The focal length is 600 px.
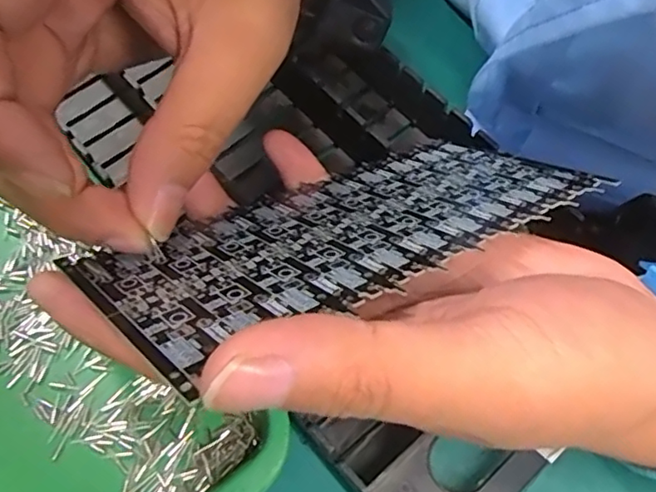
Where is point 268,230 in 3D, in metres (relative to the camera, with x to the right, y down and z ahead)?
(-0.019, -0.005, 0.188)

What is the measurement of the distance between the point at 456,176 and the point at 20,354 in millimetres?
184

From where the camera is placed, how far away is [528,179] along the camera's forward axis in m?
0.215

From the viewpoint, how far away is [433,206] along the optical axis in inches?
7.78

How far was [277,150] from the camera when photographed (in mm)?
222

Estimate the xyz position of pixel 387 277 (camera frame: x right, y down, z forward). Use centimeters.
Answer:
(1.6, 0.8, 15.7)

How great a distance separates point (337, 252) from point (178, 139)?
0.054 metres

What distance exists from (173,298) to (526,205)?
115 mm

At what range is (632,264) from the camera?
8.27 inches

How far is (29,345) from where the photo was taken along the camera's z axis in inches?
9.43

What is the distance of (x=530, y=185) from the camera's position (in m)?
0.210

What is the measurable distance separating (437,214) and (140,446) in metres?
0.140

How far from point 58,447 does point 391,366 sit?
165mm

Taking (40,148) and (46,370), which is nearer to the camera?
(40,148)

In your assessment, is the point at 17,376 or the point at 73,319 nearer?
the point at 73,319

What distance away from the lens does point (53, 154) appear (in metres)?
0.135

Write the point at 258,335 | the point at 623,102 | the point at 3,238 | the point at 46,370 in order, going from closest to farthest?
the point at 258,335 → the point at 623,102 → the point at 46,370 → the point at 3,238

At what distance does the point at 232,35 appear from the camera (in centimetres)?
16.6

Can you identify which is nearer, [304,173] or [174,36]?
[174,36]

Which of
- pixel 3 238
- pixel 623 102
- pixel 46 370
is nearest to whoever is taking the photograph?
pixel 623 102

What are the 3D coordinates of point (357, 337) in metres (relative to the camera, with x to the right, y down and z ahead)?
(0.006, 0.018, 0.116)

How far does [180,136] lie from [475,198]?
9.8cm

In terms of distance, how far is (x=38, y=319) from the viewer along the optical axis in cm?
24.4
